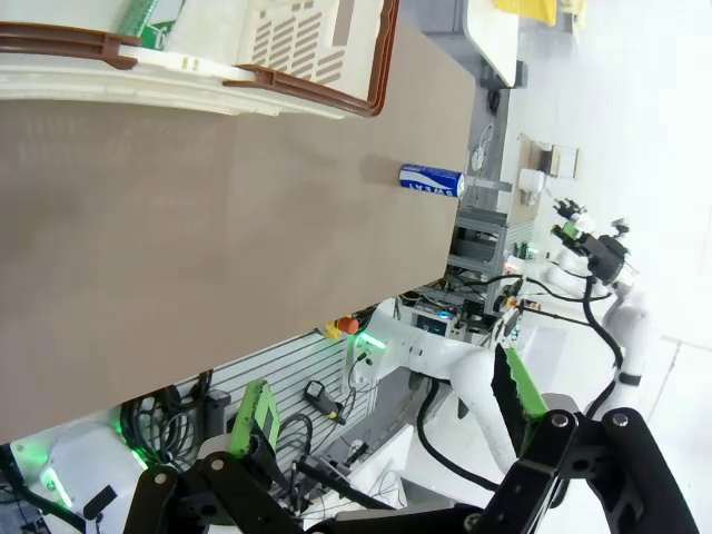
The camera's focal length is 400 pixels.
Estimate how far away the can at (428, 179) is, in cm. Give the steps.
Physical size: about 13.3 cm
Edge pixels: (399, 174), (464, 186)
Size in the image = sqrt((464 - 399)^2 + (186 - 174)^2) = 66 px
Depth = focal length * physical size / size in the image = 400 * 13.3 / 66 = 80.6 cm
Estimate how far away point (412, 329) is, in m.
1.064
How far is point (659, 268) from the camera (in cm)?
358.9
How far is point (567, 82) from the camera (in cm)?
369.8
